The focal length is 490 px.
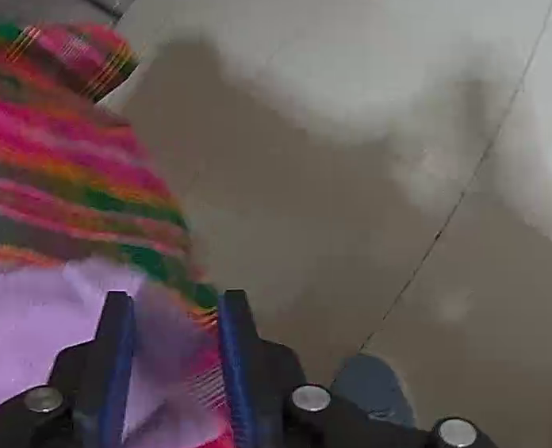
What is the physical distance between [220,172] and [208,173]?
1.56 inches

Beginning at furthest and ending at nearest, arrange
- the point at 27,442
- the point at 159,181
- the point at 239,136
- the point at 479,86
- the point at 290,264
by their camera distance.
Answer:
the point at 239,136 > the point at 290,264 > the point at 479,86 > the point at 159,181 > the point at 27,442

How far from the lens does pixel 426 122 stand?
0.87m

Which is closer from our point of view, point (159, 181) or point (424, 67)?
point (159, 181)

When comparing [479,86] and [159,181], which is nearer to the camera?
[159,181]

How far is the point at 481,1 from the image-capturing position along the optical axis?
2.767 feet

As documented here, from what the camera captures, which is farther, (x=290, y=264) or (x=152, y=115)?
(x=152, y=115)

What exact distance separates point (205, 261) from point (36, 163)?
2.604ft

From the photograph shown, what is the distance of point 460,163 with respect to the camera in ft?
2.67

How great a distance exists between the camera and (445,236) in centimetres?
80.0

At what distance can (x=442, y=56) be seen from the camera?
878mm

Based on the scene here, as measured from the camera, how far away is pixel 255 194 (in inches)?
42.42

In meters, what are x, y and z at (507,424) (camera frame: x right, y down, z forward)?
(0.368, 0.308, 0.644)

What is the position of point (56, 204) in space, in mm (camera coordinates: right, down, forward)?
(-143, -11, 296)

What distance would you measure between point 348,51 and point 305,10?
0.20 metres

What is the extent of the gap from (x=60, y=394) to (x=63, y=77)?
2.322 feet

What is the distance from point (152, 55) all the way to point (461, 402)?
1.35 m

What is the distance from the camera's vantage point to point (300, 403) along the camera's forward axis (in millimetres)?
77

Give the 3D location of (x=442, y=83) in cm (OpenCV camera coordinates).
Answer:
(32.7, -25.6, 86.9)

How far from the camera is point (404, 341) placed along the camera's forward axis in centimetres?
79.2

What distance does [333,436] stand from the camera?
0.230 feet

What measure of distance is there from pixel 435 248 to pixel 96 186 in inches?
24.03

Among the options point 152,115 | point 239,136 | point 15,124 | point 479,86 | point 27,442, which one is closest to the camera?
point 27,442
